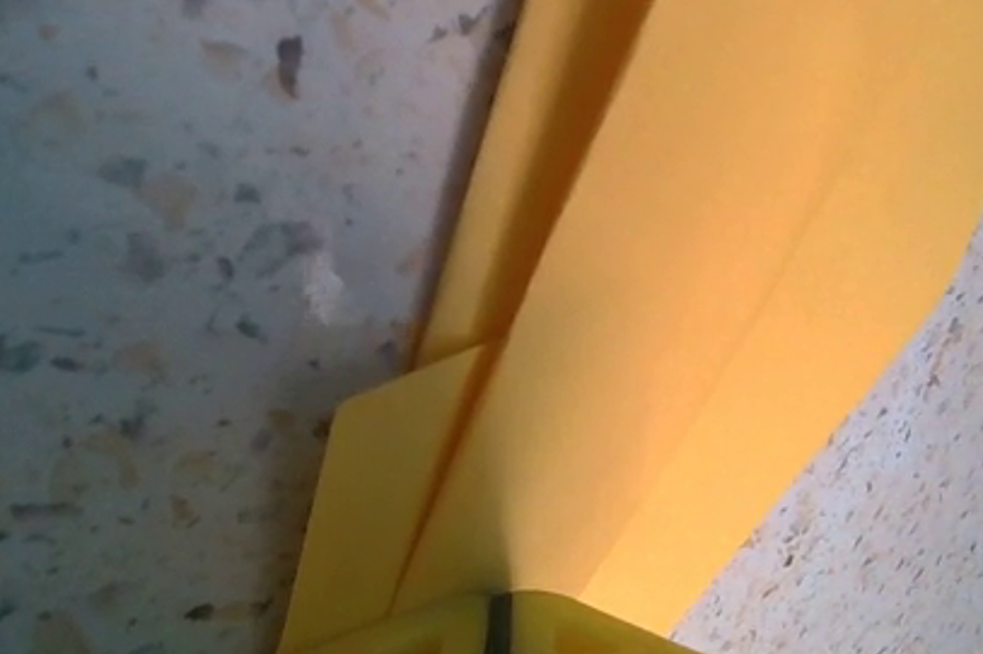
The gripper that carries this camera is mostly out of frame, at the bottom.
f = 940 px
fingertip-to-plane near column 747, row 174 lateral offset ... right 24 mm
end effector approach offset of the plane near column 747, row 174 ... 20 mm
the plane near column 747, row 174 vert. offset from the gripper's centerline, wrist cam ... up 42 mm
